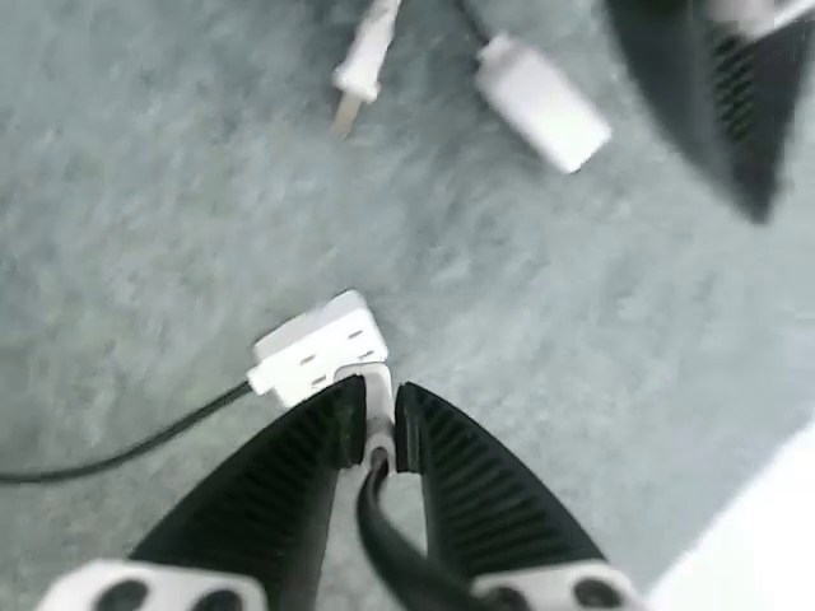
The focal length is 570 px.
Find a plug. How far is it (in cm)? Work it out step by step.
Location: (518, 82)
Endpoints: (485, 47), (592, 154)
Size in pixels = √((592 − 485)² + (154 − 47)²) = 151 px
Real size ≈ 5.6 cm
Depth = focal length × real size ÷ size in pixels = 570 × 5.6 ÷ 151 = 21.1 cm
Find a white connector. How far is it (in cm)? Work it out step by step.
Location: (301, 357)
Endpoints: (250, 383), (374, 322)
Size in pixels = √((374 − 250)² + (383 − 322)²) = 138 px
Real size ≈ 5.5 cm
Depth = focal length × real size ÷ size in pixels = 570 × 5.5 ÷ 138 = 22.7 cm
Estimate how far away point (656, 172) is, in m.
0.27
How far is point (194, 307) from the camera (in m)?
0.23
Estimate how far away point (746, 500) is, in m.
0.41
